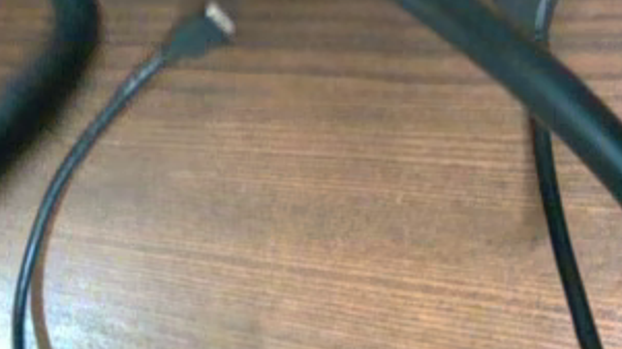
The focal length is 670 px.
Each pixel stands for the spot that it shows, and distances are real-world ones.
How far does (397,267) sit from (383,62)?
0.073 meters

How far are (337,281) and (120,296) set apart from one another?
4.08 inches

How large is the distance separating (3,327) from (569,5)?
0.288 m

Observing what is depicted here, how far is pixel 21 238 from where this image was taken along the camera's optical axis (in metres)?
0.317

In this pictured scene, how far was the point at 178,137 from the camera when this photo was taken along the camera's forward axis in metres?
0.279

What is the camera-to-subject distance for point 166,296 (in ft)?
0.931

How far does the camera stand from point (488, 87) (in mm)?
228

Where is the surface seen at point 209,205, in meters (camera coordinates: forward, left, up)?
(0.274, 0.042, -0.013)

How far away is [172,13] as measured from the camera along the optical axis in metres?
0.279

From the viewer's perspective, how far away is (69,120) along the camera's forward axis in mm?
303

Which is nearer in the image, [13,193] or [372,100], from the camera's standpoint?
[372,100]

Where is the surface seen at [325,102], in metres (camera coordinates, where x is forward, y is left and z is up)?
(0.252, -0.005, 0.027)

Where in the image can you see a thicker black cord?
[519,48]

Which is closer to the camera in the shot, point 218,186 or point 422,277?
point 422,277

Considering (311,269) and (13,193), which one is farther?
(13,193)

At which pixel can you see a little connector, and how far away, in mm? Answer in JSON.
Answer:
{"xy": [213, 17], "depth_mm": 270}

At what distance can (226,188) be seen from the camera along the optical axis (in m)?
0.270

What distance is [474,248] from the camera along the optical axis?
0.232 m

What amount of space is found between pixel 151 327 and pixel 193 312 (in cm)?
2.3
